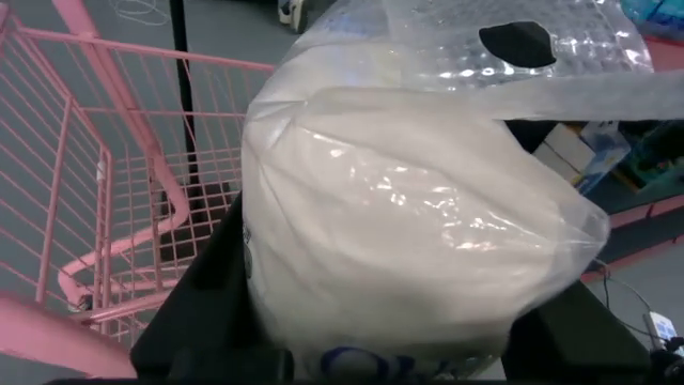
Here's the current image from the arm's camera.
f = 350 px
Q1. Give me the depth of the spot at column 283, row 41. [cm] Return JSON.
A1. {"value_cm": 200.2}

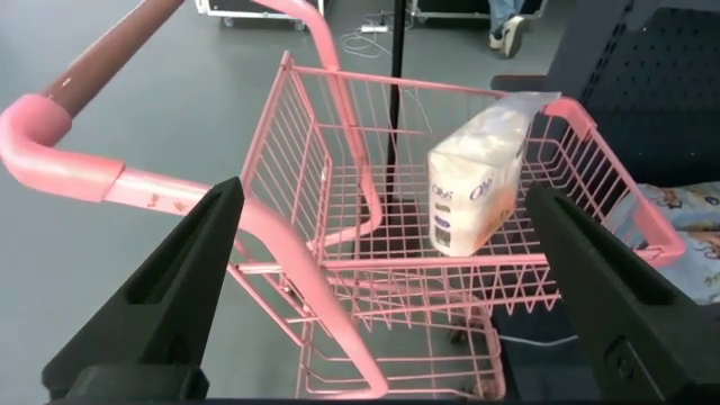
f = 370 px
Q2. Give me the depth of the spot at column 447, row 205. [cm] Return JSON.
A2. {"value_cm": 45.0}

